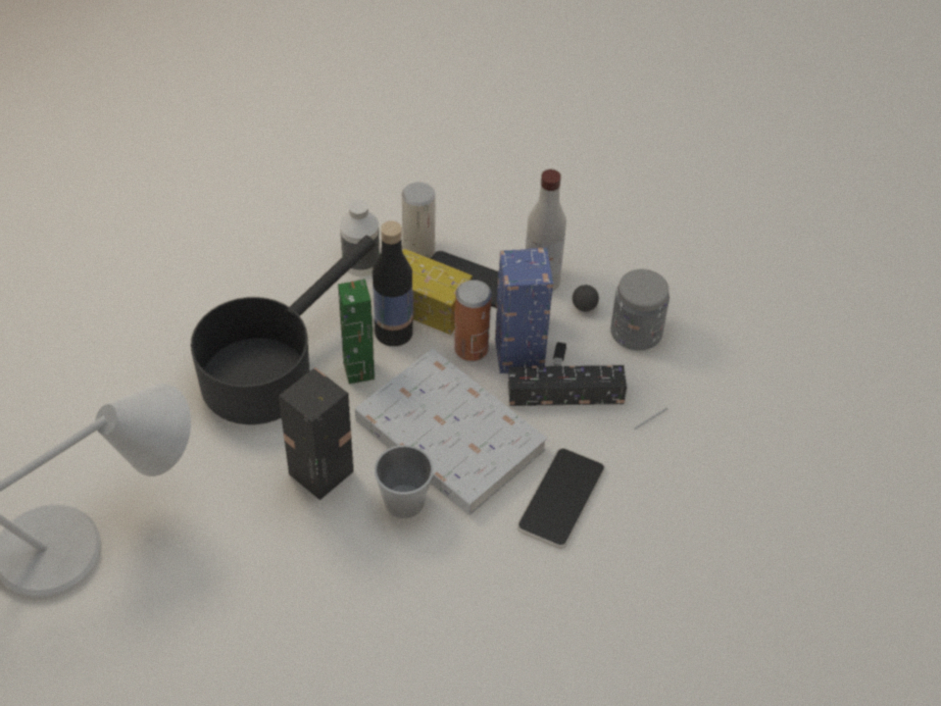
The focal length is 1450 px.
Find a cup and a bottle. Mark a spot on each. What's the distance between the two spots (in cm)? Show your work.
Cup: pixel (404, 479), depth ≈ 206.2 cm
Bottle: pixel (548, 223), depth ≈ 219.0 cm
Offset in the image plane ≈ 43.1 cm
Depth offset = 219.0 - 206.2 = 12.8 cm
Distance = √(offset in the image plane² + depth offset²) = √(43.1² + 12.8²) = 45.0 cm
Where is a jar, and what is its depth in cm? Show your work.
Position in the image: (640, 310)
Edge pixels: (633, 349), (646, 269)
Size in pixels = √((646 - 633)² + (349 - 269)²) = 81 px
True size ≈ 12.4 cm
Distance from the camera = focal length · true size / size in pixels = 1450 · 12.4 / 81 = 222.0 cm
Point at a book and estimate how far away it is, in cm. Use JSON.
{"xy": [452, 429], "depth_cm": 209.9}
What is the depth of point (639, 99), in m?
2.605
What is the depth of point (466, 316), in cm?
213.4
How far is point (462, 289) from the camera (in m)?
2.131
